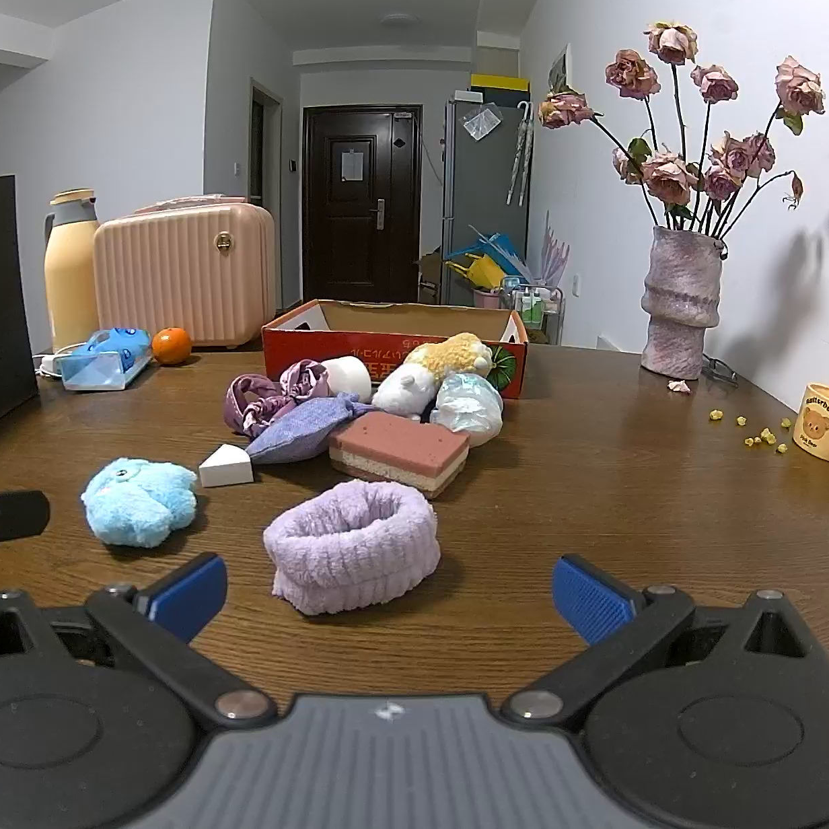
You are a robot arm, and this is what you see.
Question: Toward the pink layered sponge at (399, 452): must the blue tissue pack shift left or right in the frame?
Answer: right

Question: With respect to the pale crumpled bag at (468, 408), where is the cream flask in depth from the camera: farther or closer?
Answer: farther

Question: With the pink case at (186, 270) as the goal, is the required motion of the pale crumpled bag at (468, 408) to the left or to the right in the image?
Answer: left

Question: Would a finger opening of 200 millimeters be wide enough for the pale crumpled bag at (468, 408)? True or false?
Answer: true

